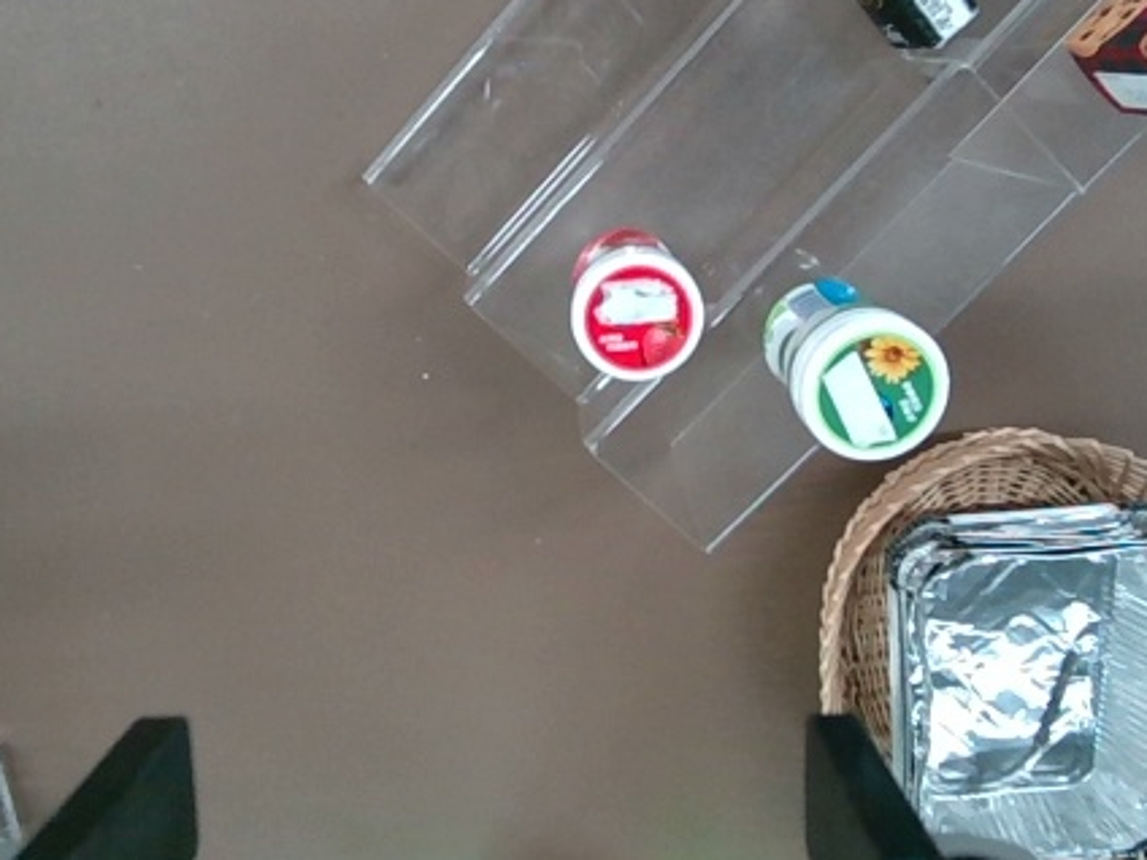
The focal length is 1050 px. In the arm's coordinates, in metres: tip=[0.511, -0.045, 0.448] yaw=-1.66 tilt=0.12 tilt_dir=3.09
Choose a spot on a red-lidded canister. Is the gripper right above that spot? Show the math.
Red-lidded canister: at (637, 312)
Spot straight below the gripper: (549, 285)
Offset right in the image ≈ 0.038 m
Offset up in the image ≈ 0.003 m
Image right, in the arm's axes = (cos(yaw), sin(yaw)) = (cos(-1.66), sin(-1.66)) = (-0.089, -0.996)
Image up, in the arm's axes = (-sin(yaw), cos(yaw)) = (0.996, -0.089)
Move = offset right · image right + offset up · image up = 0.038 · (-0.089, -0.996) + 0.003 · (0.996, -0.089) = (0.000, -0.038) m
New position = tip + move = (0.511, -0.045) + (0.000, -0.038) = (0.511, -0.083) m
Length of the move = √(0.000² + (-0.038)²) = 0.038 m
Lined up (within 0.02 m)? 0.038 ≥ 0.02, so no
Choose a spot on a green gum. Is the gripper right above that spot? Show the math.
Green gum: at (861, 371)
Spot straight below the gripper: (549, 285)
Offset right in the image ≈ 0.114 m
Offset up in the image ≈ -0.007 m
Image right, in the arm's axes = (cos(yaw), sin(yaw)) = (cos(-1.66), sin(-1.66)) = (-0.089, -0.996)
Image up, in the arm's axes = (-sin(yaw), cos(yaw)) = (0.996, -0.089)
Move = offset right · image right + offset up · image up = 0.114 · (-0.089, -0.996) + (-0.007) · (0.996, -0.089) = (-0.017, -0.113) m
New position = tip + move = (0.511, -0.045) + (-0.017, -0.113) = (0.494, -0.158) m
Length of the move = √((-0.017)² + (-0.113)²) = 0.114 m
Lined up (within 0.02 m)? 0.114 ≥ 0.02, so no
